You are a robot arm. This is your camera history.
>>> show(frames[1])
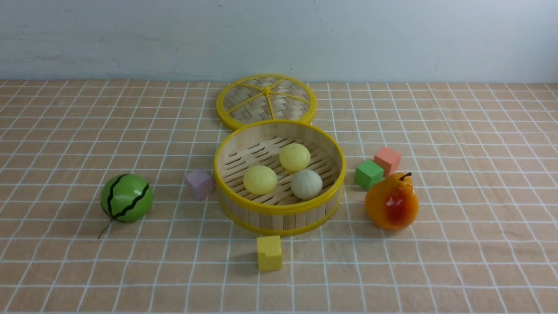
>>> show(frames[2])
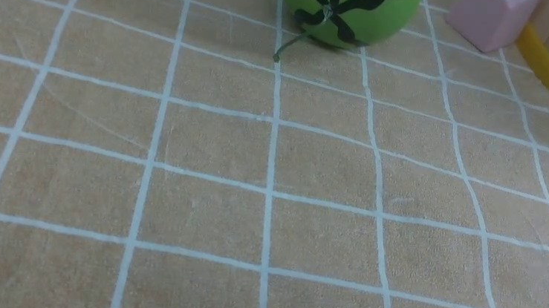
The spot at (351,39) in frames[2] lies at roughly 0.334m from the camera.
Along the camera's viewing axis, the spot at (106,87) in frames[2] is 0.282m out.
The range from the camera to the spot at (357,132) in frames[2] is 0.312m.
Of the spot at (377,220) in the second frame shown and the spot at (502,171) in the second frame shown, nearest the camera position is the spot at (377,220) in the second frame shown.
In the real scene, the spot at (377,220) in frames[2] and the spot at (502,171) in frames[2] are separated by 0.090m, point to point.
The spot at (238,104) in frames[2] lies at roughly 0.299m from the camera.
